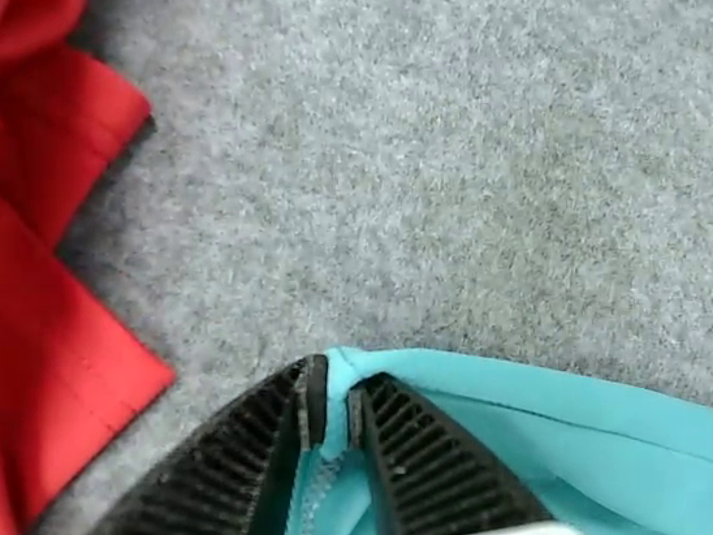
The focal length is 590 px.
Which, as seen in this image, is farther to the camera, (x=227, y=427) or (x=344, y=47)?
(x=344, y=47)

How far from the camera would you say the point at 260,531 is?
90 mm

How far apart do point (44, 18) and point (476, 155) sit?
113 mm

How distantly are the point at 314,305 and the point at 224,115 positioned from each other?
5.6cm

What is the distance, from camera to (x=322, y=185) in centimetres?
16.0

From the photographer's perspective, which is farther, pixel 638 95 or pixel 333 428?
pixel 638 95

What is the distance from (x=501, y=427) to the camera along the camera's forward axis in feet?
0.468

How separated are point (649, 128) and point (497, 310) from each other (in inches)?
3.00

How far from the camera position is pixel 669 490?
0.487 feet

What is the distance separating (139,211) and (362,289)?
0.198 feet

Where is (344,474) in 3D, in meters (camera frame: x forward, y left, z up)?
(0.137, 0.003, -0.048)

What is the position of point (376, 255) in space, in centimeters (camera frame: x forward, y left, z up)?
(16.0, -0.5, 0.3)

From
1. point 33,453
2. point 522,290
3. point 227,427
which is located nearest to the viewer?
point 227,427

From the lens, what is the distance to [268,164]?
0.159 metres

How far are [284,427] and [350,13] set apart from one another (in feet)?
0.388

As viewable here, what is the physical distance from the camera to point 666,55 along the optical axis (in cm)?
18.7

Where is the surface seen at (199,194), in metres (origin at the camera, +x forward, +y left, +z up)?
(0.154, 0.041, 0.019)

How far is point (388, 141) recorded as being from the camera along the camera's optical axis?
0.544 feet

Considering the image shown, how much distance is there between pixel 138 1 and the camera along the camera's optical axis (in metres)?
0.159

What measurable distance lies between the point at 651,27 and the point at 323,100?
0.108 m

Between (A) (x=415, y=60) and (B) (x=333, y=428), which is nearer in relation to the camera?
(B) (x=333, y=428)

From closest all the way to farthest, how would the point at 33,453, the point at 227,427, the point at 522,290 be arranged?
1. the point at 227,427
2. the point at 33,453
3. the point at 522,290

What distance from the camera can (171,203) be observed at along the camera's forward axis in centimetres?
15.2
